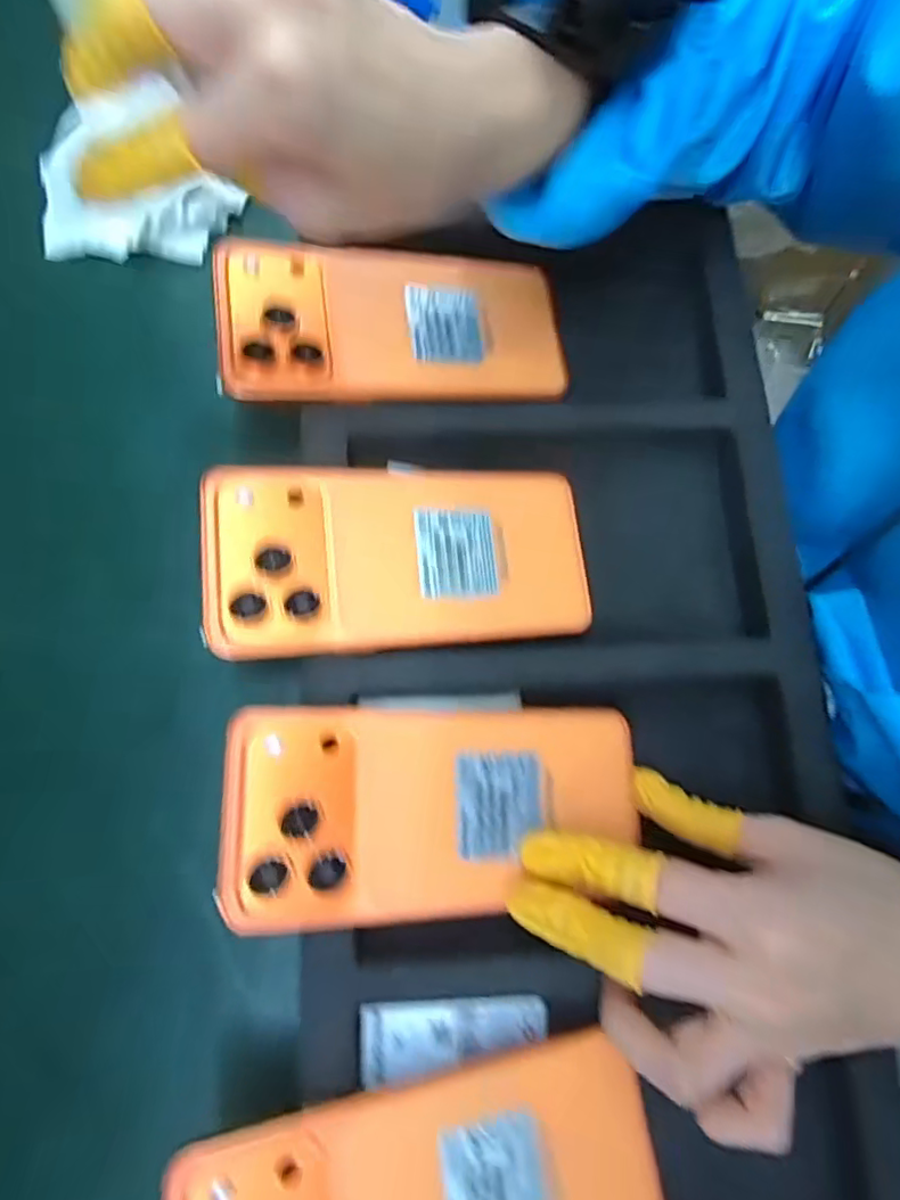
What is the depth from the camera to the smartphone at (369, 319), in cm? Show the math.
Opposite edges: (216, 319), (555, 319)
Real size across the view ≈ 15.9 cm
Size in the image = 555 - 216 = 339 px
Focal length ≈ 650 px
Depth = focal length * real size / size in the image = 650 * 15.9 / 339 = 30.5 cm
